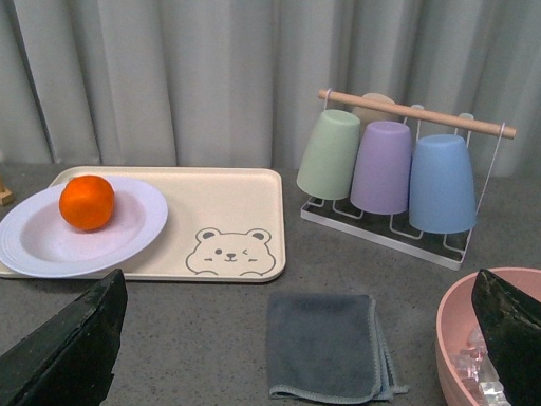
Edge to edge, the grey cloth seen at (324, 344) spans 12.4 centimeters.
Measured from the camera, the closer of the grey cloth seen at (324, 344) and the cup stand seen at (379, 232) is the grey cloth.
Straight-line distance, the cup stand seen at (379, 232) to the grey cloth seen at (324, 344): 22.1 centimeters.
